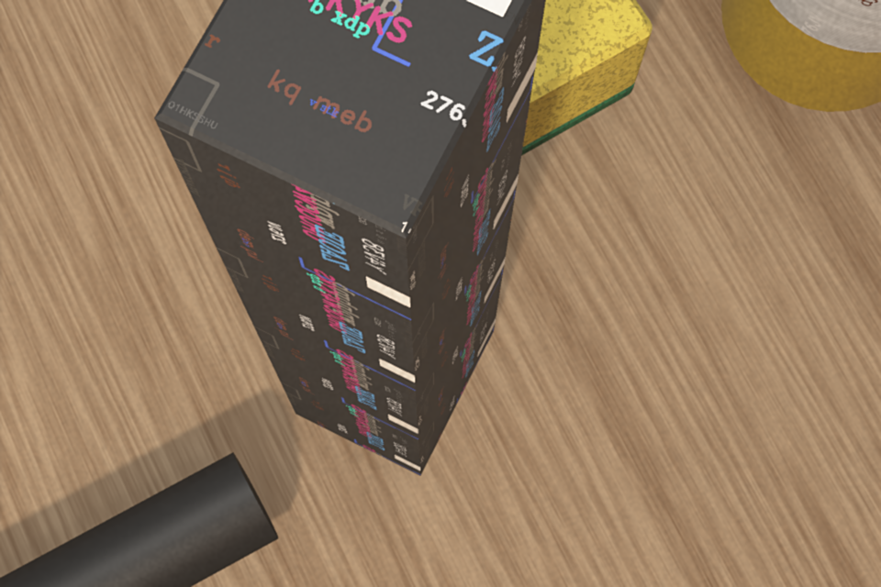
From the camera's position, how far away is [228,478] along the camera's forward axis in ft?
1.22

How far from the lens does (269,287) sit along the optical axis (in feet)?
0.86

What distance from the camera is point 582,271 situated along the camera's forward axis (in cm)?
41.0

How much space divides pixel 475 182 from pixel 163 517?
0.17 m

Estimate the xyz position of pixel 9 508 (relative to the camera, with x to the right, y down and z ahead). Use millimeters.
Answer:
(-112, 56, 393)

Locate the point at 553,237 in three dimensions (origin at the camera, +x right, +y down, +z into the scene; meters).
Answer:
(0.031, -0.015, 0.413)

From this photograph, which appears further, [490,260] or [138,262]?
[138,262]

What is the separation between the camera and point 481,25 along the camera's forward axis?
0.20 m

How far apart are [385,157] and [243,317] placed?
0.22 metres

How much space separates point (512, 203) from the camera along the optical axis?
0.981ft

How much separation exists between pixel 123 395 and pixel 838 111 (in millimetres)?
211

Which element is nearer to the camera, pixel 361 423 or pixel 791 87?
pixel 361 423

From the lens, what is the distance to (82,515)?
1.288 feet

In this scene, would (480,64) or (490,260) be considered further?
(490,260)

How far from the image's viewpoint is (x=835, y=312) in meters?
0.41

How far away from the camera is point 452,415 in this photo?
400 millimetres
